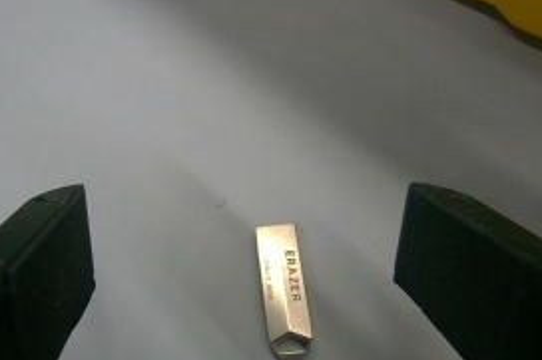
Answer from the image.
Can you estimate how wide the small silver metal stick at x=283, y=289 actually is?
1.1 cm
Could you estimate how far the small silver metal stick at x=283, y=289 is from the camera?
12.2 cm
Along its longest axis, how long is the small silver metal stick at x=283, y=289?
3.8 cm
